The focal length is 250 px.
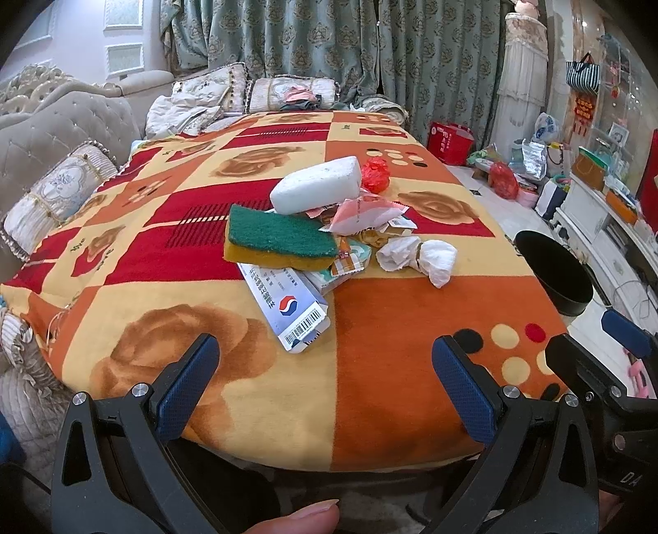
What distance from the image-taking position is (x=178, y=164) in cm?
62.0

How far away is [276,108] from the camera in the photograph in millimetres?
1481

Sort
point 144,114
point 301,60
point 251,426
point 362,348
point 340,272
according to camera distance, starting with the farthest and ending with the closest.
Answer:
1. point 301,60
2. point 144,114
3. point 340,272
4. point 362,348
5. point 251,426

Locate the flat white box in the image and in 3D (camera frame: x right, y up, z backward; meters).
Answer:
(290, 306), at (-0.029, -0.032, -0.211)

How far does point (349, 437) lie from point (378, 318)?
115 millimetres

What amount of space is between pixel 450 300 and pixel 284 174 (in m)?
0.38

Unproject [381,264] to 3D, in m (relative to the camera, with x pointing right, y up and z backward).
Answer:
(0.062, 0.005, -0.277)

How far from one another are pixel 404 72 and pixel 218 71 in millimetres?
1551

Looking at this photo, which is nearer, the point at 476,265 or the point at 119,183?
the point at 476,265

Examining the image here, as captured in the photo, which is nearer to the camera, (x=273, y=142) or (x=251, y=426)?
(x=251, y=426)

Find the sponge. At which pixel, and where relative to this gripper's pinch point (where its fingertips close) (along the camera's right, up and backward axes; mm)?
[280, 240], offset (-38, 58, -81)

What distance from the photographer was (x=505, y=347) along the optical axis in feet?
0.66

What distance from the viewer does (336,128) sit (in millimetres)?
759

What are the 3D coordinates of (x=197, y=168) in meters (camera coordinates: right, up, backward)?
(-0.317, 0.249, -0.535)

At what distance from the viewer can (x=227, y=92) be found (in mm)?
1474

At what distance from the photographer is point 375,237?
0.29 metres

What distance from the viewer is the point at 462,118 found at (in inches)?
74.46

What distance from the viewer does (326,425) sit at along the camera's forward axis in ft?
0.54

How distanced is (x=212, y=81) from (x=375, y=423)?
2.26 meters
